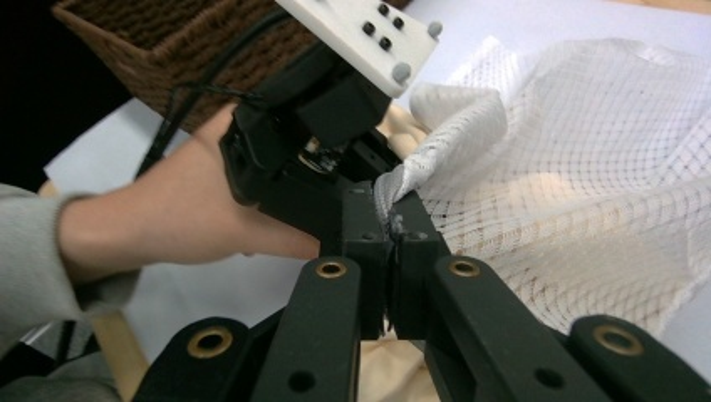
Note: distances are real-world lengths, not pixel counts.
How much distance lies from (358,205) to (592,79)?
0.237 m

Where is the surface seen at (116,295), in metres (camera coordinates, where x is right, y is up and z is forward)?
(-0.145, -0.058, 0.221)

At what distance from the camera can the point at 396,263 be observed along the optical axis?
85 mm

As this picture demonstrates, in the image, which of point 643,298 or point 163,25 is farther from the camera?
point 163,25

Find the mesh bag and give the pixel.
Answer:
[587,183]

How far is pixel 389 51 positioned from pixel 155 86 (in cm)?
28.2

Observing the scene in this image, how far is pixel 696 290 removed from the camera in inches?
7.19

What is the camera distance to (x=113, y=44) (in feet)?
0.993

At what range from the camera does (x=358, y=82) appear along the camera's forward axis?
125 mm

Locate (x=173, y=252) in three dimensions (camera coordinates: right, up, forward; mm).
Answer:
(-94, -26, 188)

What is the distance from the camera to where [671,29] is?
0.959 feet

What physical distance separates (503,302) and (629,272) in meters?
0.166

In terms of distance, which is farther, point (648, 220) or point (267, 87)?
point (648, 220)

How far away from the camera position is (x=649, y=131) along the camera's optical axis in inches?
9.10

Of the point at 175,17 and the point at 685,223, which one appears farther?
the point at 175,17

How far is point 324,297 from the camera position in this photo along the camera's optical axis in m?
0.066

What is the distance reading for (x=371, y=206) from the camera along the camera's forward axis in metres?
0.098

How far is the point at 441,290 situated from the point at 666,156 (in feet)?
0.781
